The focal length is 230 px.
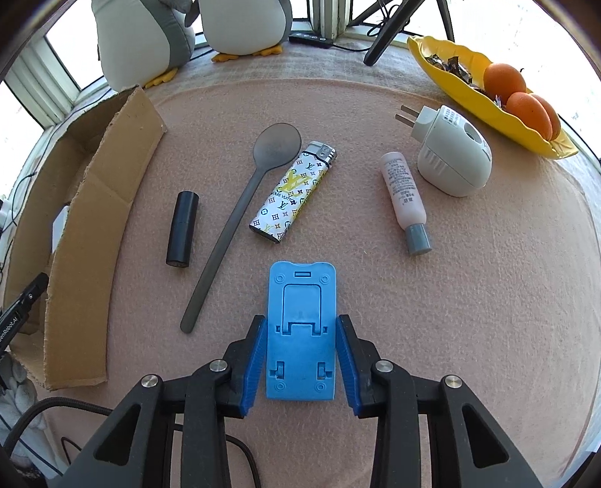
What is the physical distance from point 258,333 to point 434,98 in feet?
0.970

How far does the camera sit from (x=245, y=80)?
215mm

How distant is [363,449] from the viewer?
0.321 ft

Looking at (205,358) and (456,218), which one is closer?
(205,358)

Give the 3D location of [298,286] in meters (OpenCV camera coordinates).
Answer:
(-0.001, 0.021, 0.117)

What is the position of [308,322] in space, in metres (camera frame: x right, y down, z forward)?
(0.004, 0.038, 0.109)

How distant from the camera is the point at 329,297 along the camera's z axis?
0.115 m

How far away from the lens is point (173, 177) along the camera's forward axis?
0.172 m

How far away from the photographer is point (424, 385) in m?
0.064

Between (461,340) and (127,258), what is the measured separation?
0.251 meters

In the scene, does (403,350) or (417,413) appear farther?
(403,350)

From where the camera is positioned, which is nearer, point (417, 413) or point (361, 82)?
point (417, 413)

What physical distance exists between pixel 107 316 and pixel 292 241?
157mm

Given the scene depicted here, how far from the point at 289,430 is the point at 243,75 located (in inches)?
13.60

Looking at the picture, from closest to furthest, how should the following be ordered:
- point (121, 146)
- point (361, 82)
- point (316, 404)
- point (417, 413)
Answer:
point (417, 413) → point (316, 404) → point (121, 146) → point (361, 82)

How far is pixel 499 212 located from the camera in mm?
148

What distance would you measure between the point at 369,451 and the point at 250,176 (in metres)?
0.206

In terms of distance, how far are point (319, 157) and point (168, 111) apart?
202mm

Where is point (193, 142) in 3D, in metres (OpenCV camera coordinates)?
(-0.098, -0.095, 0.185)

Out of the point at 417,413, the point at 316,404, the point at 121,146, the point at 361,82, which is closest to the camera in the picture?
the point at 417,413

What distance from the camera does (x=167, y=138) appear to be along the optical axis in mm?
193

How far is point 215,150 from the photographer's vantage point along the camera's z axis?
0.586ft

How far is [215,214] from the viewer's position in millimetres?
157
